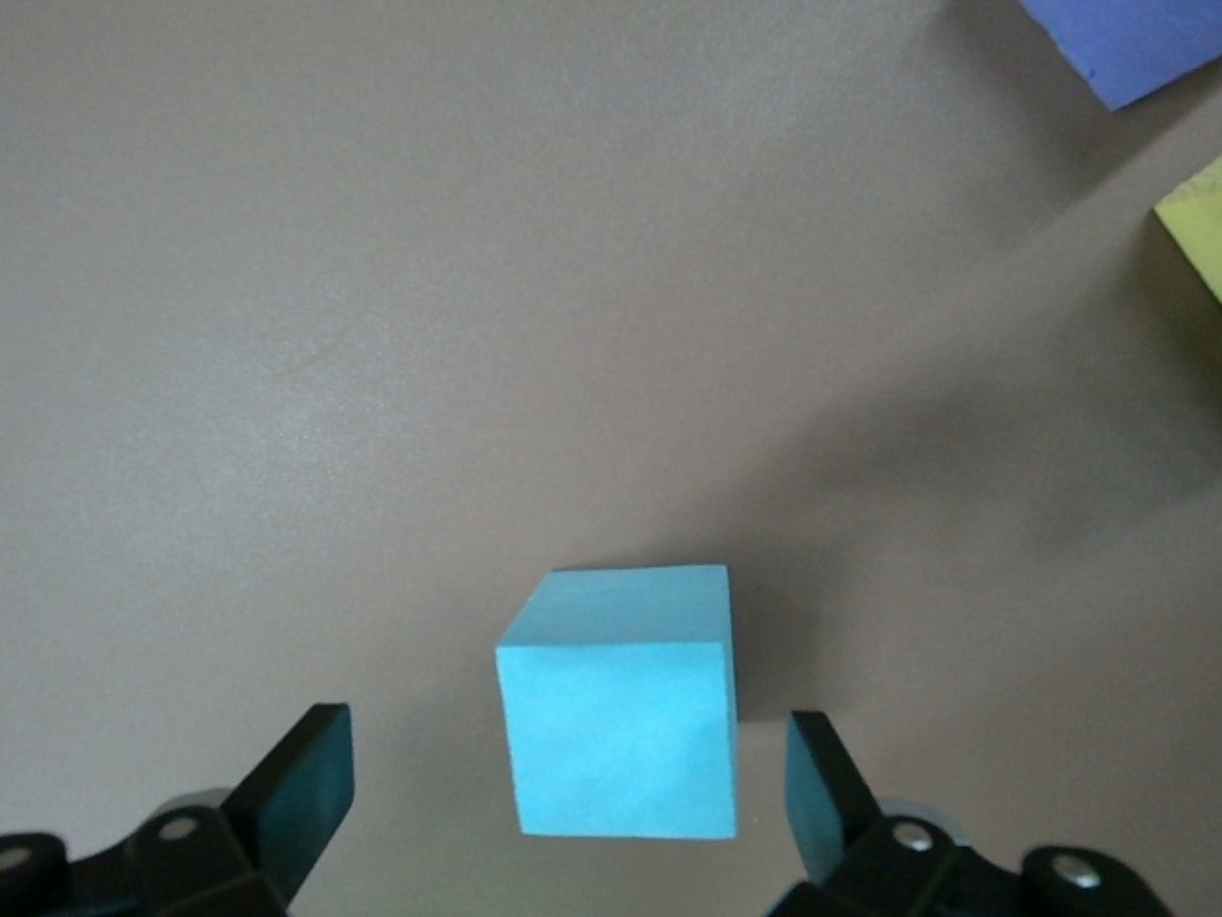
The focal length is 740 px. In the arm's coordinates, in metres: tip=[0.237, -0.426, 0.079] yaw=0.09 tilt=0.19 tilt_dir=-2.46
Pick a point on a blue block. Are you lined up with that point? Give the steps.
Blue block: pixel (617, 658)
Spot straight below the gripper: (596, 679)
Gap right in the picture: about 0.006 m
Gap up in the picture: about 0.007 m
Picture right, in the arm's axes = (cos(yaw), sin(yaw)) = (cos(0.09), sin(0.09)) = (0.996, 0.090)
Picture up, in the arm's axes = (-sin(yaw), cos(yaw)) = (-0.090, 0.996)
Move = gap right * picture right + gap up * picture up = 0.006 * (0.996, 0.090) + 0.007 * (-0.090, 0.996) = (0.005, 0.008) m
Goal = tip + move = (0.237, -0.426) + (0.005, 0.008) = (0.242, -0.418) m
Length of the move = sqrt(0.005^2 + 0.008^2) = 0.009 m
Lined up (within 0.02 m)? 0.009 < 0.02, so yes
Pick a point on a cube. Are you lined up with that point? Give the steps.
Cube: pixel (1190, 211)
Spot straight below the gripper: (596, 679)
Gap right in the picture: about 0.153 m
Gap up in the picture: about 0.119 m
Picture right, in the arm's axes = (cos(yaw), sin(yaw)) = (cos(0.09), sin(0.09)) = (0.996, 0.090)
Picture up, in the arm's axes = (-sin(yaw), cos(yaw)) = (-0.090, 0.996)
Move = gap right * picture right + gap up * picture up = 0.153 * (0.996, 0.090) + 0.119 * (-0.090, 0.996) = (0.142, 0.132) m
Goal = tip + move = (0.237, -0.426) + (0.142, 0.132) = (0.379, -0.294) m
Length of the move = sqrt(0.142^2 + 0.132^2) = 0.194 m
Lined up (within 0.02 m)? 0.194 >= 0.02, so no
